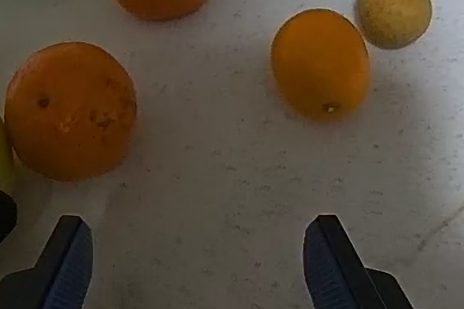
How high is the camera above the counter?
around 14.7 cm
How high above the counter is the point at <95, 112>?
around 3.0 cm
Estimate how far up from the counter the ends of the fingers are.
around 2.0 cm
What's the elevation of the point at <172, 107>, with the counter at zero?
around 0.0 cm
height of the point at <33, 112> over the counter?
around 3.3 cm
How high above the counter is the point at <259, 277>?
around 0.0 cm
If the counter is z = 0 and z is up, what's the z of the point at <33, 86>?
around 3.5 cm
